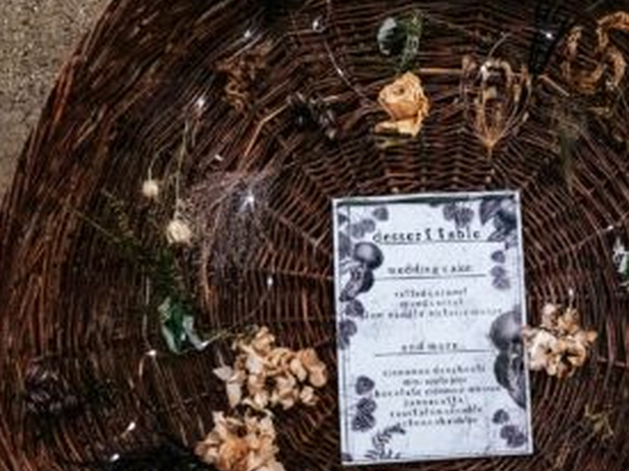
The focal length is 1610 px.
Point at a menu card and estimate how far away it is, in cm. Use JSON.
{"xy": [431, 328], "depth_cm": 183.8}
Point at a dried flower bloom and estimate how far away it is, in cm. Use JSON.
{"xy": [271, 373], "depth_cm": 179.5}
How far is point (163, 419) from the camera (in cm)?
181.7
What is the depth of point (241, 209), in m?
1.806
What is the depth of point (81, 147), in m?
1.750
